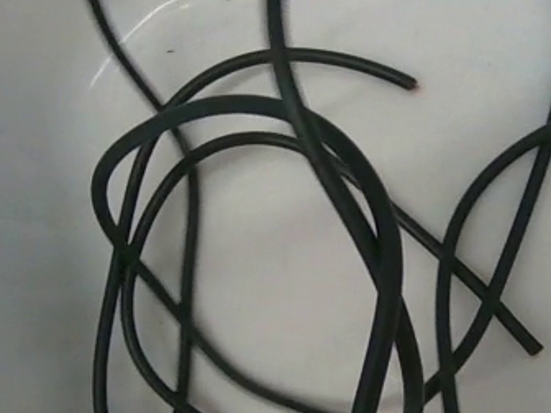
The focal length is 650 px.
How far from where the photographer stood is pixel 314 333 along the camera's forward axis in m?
0.150

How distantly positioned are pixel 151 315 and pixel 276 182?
46 millimetres

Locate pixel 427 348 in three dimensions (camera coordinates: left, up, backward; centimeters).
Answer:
(-3.4, -3.2, -14.1)

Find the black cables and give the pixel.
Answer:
[287, 171]

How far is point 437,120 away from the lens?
147 mm

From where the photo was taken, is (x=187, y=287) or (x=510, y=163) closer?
(x=510, y=163)

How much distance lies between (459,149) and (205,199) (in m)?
0.063

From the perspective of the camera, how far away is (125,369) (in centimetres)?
16.2

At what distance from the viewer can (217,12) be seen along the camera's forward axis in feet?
0.556

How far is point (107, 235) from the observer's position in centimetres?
16.2

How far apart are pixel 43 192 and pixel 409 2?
9.9 cm

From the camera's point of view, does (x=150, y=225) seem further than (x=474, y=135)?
Yes

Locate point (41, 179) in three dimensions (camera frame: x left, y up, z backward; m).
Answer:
(0.057, 0.006, -0.166)

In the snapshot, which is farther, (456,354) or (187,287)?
(187,287)

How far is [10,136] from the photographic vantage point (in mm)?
160

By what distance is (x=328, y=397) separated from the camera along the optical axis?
14.6cm

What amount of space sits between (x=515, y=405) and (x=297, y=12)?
0.346 ft

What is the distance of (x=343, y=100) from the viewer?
15.6 centimetres
